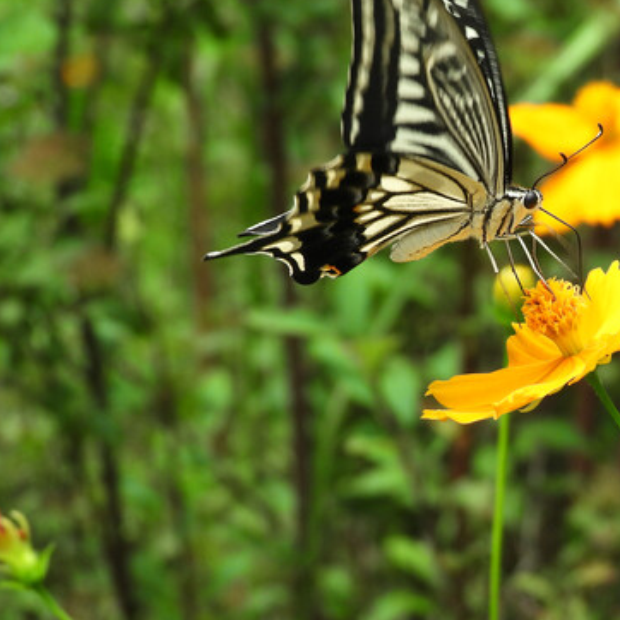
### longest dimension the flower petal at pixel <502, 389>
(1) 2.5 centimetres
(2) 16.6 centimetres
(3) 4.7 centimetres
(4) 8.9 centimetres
1

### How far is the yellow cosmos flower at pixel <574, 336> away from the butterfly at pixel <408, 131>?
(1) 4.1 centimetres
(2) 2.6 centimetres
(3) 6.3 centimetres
3

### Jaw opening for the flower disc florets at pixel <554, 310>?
1.1 centimetres

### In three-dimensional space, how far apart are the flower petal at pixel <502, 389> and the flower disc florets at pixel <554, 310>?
1.5 centimetres

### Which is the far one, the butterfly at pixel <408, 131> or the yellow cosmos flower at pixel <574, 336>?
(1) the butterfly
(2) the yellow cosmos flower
1

